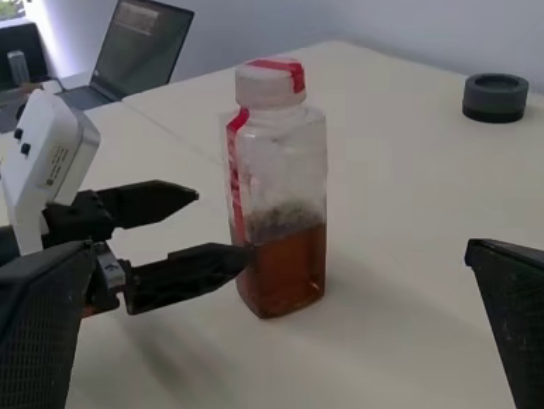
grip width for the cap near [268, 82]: 36 mm
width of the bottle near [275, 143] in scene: 59 mm
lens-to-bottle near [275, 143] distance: 305 mm
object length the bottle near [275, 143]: 160 mm
